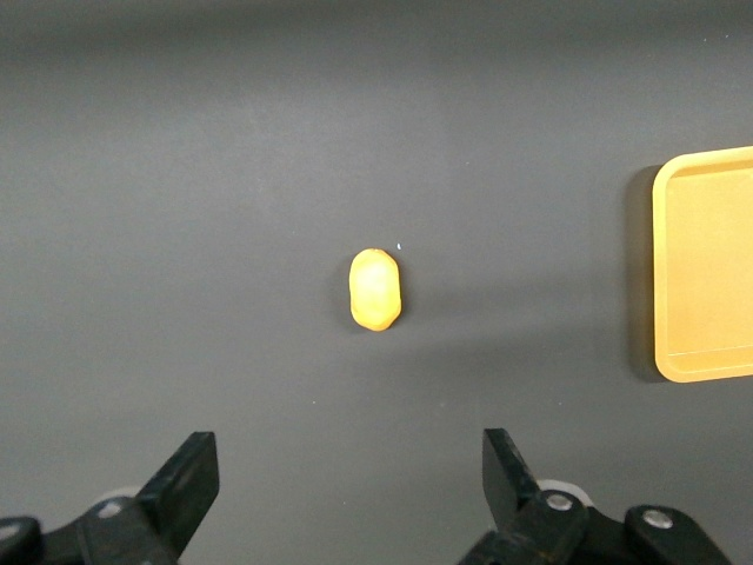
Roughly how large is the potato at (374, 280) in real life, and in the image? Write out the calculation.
Physical size ≈ 9.0 cm
Edges: (373, 248), (377, 330)
Size in pixels = √((377 − 373)² + (330 − 248)²) = 82 px
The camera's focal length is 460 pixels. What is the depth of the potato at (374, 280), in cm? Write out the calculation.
Depth = focal length × physical size / size in pixels = 460 × 9.0 / 82 = 50.5 cm
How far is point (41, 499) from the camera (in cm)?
58.5
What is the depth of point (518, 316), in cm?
54.6
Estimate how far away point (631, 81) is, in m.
0.50
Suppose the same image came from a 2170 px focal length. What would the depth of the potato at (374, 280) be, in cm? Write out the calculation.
Depth = focal length × physical size / size in pixels = 2170 × 9.0 / 82 = 238.2 cm
